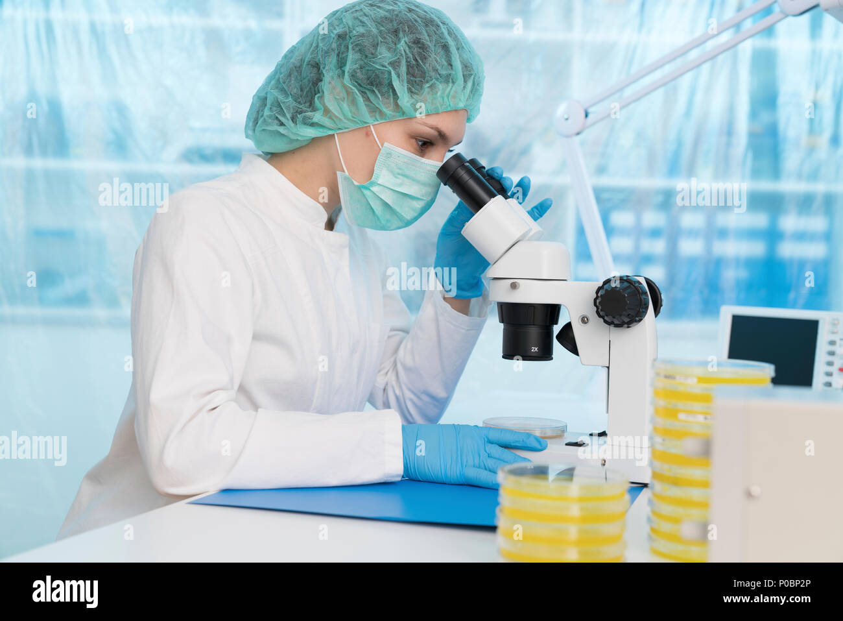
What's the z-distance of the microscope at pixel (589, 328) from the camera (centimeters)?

90.6 centimeters

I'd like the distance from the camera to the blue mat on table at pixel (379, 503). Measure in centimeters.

82.7 centimeters

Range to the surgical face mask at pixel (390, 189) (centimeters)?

107.7 centimeters

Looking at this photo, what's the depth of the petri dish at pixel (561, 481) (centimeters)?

70.8 centimeters

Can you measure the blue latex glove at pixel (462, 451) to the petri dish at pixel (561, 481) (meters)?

0.205 meters

